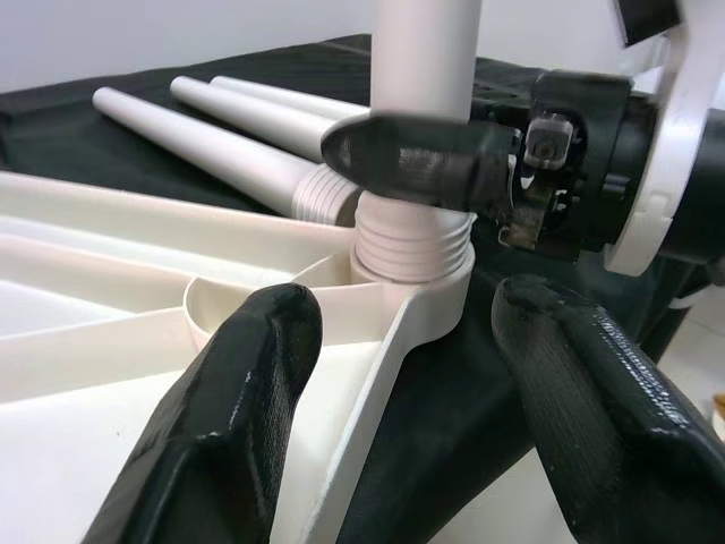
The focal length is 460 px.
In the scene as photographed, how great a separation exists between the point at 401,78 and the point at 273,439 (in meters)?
0.119

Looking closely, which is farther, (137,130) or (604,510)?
(137,130)

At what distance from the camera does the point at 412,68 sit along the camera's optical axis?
146 mm

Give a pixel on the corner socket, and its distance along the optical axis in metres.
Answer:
[415,254], 0.183 metres

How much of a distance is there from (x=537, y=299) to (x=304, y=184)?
18.2 cm

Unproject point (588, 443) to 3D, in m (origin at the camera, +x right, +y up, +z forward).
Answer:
(0.031, -0.025, 0.065)

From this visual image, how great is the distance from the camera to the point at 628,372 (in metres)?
0.062

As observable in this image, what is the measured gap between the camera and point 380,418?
0.179 m

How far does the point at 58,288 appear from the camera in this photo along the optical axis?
0.234 m

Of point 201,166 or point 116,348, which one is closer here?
point 116,348

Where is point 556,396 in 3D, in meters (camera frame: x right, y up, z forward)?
(0.030, -0.021, 0.074)

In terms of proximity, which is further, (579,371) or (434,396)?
(434,396)

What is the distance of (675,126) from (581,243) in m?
0.042

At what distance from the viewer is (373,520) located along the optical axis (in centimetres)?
15.7

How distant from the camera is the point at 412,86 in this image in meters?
0.148

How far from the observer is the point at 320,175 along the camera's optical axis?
24.6cm

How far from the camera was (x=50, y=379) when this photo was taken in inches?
6.85

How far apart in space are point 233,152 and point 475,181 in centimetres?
19.2
